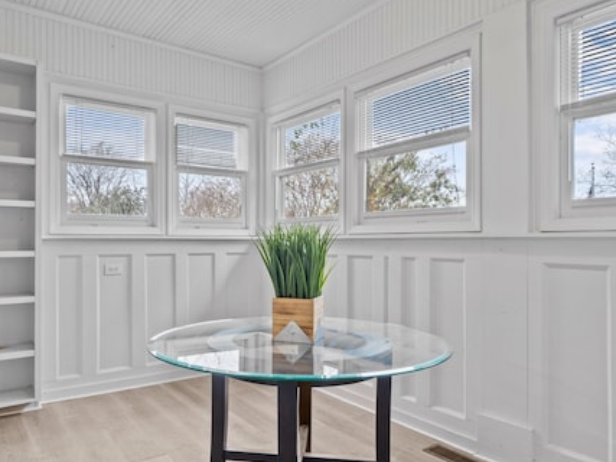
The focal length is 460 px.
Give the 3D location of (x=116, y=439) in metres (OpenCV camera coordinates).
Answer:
(-1.12, 1.22, 2.62)

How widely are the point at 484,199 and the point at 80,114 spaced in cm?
297

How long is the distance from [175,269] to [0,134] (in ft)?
5.13

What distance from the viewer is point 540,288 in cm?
230

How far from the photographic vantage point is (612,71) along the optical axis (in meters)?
2.18

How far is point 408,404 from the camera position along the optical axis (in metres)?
2.92

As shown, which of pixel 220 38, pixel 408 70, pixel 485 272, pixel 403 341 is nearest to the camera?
pixel 403 341

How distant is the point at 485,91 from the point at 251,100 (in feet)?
7.75

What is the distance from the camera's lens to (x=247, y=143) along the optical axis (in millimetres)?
4367

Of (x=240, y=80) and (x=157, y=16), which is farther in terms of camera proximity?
(x=240, y=80)

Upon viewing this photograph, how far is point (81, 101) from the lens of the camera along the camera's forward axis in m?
3.55

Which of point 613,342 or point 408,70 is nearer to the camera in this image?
point 613,342

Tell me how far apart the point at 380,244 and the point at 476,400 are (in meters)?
1.14

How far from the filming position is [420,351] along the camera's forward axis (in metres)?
1.53

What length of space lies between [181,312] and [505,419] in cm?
257

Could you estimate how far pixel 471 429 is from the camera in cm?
257

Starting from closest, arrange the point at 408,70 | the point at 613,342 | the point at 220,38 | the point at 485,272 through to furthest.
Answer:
the point at 613,342
the point at 485,272
the point at 408,70
the point at 220,38

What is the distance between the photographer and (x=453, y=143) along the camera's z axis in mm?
2862

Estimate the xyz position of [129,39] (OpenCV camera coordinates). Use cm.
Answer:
(-142, -150, 370)

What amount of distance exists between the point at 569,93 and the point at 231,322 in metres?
1.94

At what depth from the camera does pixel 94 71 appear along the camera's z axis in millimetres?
3539

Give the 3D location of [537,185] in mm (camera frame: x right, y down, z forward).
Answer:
(1138, -222, 2357)
